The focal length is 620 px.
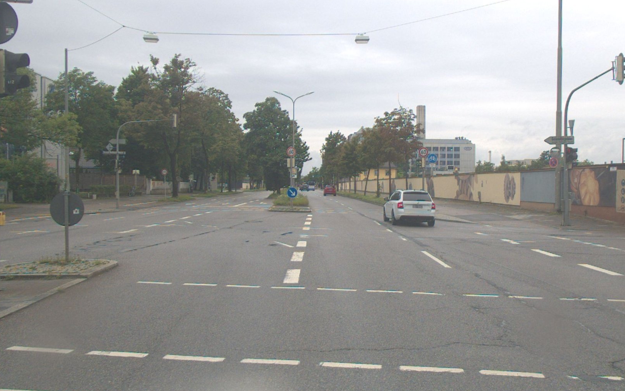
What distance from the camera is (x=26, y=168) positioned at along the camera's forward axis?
47.2 metres

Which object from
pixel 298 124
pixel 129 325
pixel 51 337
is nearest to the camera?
pixel 51 337

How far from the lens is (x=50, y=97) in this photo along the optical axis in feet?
187

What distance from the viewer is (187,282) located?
9972 millimetres

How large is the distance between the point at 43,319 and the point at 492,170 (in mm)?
39858

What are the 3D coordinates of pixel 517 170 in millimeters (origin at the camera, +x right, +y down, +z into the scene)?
(12773, -1487, 38230)

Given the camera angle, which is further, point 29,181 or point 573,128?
point 29,181

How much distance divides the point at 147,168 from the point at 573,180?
58.9 m

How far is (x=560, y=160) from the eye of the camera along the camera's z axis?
31670 mm

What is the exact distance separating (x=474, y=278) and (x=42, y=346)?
7137mm

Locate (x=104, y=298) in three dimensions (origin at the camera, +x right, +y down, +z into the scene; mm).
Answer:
(-2719, 1290, 8329)

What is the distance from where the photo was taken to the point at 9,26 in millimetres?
8965

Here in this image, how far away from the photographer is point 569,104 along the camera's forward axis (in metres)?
25.9

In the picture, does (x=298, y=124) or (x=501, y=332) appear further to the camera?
(x=298, y=124)

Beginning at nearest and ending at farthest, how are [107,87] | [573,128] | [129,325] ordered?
[129,325] → [573,128] → [107,87]

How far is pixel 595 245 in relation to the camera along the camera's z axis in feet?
57.0

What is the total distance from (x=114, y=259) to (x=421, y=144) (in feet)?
115

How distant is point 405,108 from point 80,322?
39.7 m

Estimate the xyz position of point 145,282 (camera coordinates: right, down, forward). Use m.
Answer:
(-2.59, 1.28, 9.84)

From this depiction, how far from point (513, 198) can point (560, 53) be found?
1044 centimetres

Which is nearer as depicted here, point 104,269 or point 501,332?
point 501,332

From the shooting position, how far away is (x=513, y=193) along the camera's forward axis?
3930 cm

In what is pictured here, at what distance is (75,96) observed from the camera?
58207 millimetres
